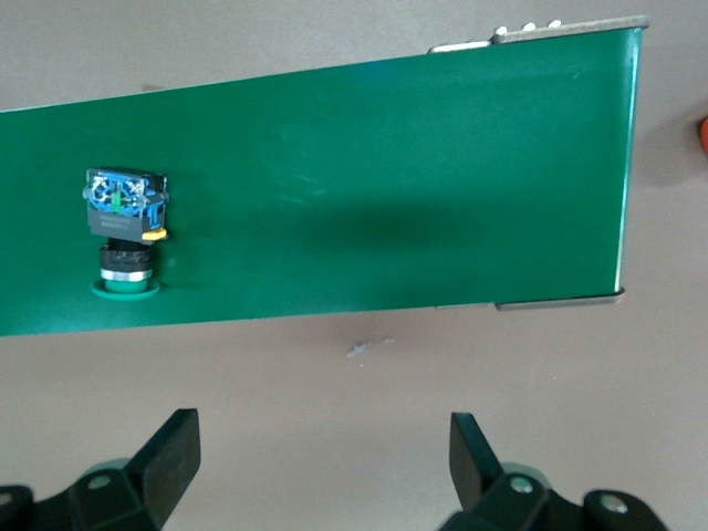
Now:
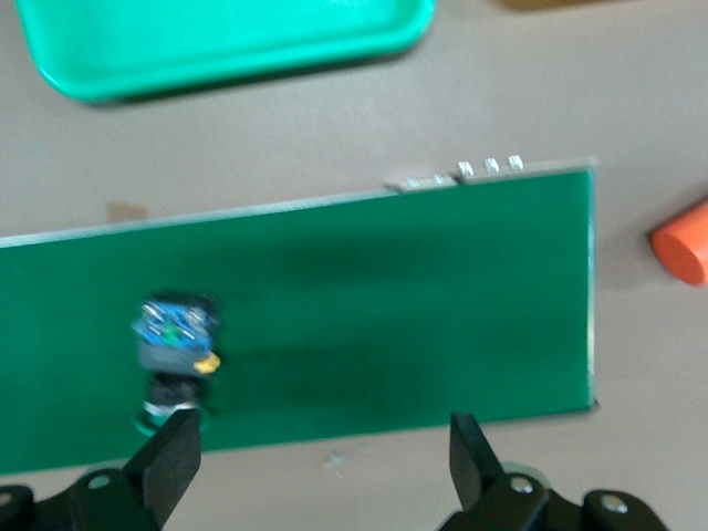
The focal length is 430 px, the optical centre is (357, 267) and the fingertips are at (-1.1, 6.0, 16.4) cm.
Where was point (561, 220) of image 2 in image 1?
[599, 86]
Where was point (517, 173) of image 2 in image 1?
[555, 29]
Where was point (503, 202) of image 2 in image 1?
[537, 63]
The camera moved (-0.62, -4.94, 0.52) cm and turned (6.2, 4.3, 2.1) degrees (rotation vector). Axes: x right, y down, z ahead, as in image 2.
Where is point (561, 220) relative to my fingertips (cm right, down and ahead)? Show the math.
In image 1: (599, 86)
Lens distortion: small
With the camera's turn undone = (599, 86) rotated by (-6.2, -4.3, -2.1) degrees = (545, 137)
Disparity in y = 137 - 220 = -83 px
Pixels from centre = 137 - 267 = -130 px
Depth = (focal length * move down - pixels from centre * move ahead) / disparity = (430 * (-4.94) - (-130) * 0.52) / (-83) = (-2124.2 - (-67.6)) / (-83) = -2056.6 / (-83) = 24.8 cm
Right of the camera = (x - centre x) * depth / focal length = (561 - 357) * 24.8 / 430 = 11.8 cm
Down from the camera = (y - centre y) * depth / focal length = (220 - 267) * 24.8 / 430 = -2.7 cm
Offset = (right, down, depth) - fingertips = (11.8, -2.7, 24.8) - (-1.1, 6.0, 16.4) = (12.9, -8.7, 8.4) cm
Would the fingertips close on that exact spot? no
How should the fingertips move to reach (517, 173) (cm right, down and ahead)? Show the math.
In image 1: (555, 29)
Lens distortion: small
With the camera's turn undone = (555, 29) rotated by (-6.2, -4.3, -2.1) degrees = (501, 87)
Disparity in y = 87 - 173 = -86 px
Pixels from centre = 87 - 267 = -180 px
Depth = (focal length * move down - pixels from centre * move ahead) / disparity = (430 * (-4.94) - (-180) * 0.52) / (-86) = (-2124.2 - (-93.6)) / (-86) = -2030.6 / (-86) = 23.6 cm
Right of the camera = (x - centre x) * depth / focal length = (517 - 357) * 23.6 / 430 = 8.8 cm
Down from the camera = (y - centre y) * depth / focal length = (173 - 267) * 23.6 / 430 = -5.2 cm
Offset = (right, down, depth) - fingertips = (8.8, -5.2, 23.6) - (-1.1, 6.0, 16.4) = (9.9, -11.2, 7.2) cm
Would the fingertips close on that exact spot? no
